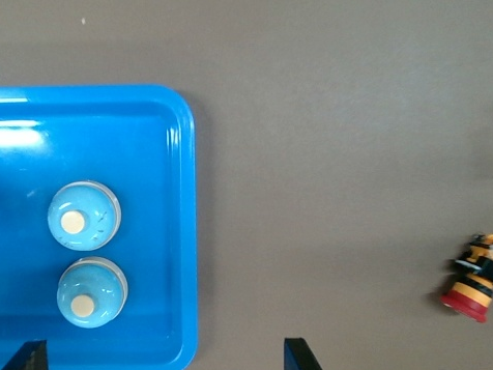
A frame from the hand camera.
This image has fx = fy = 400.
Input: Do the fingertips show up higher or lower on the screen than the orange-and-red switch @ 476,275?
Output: lower
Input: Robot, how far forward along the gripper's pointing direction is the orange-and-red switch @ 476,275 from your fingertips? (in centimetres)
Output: 18.7 centimetres
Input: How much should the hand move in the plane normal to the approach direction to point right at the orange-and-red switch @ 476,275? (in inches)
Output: 10.5 inches to the right, then 1.1 inches down
